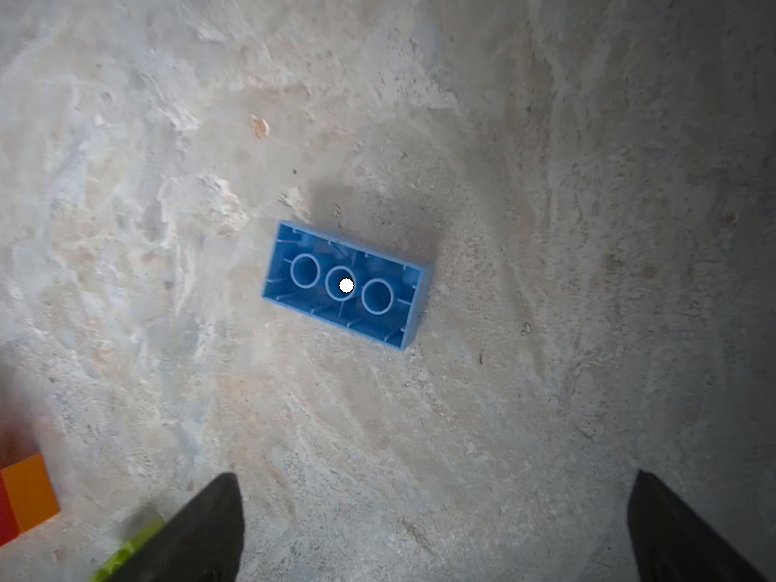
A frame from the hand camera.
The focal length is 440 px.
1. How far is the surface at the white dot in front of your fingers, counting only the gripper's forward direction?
approximately 92 mm
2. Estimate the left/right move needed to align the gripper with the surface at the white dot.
36 mm to the left
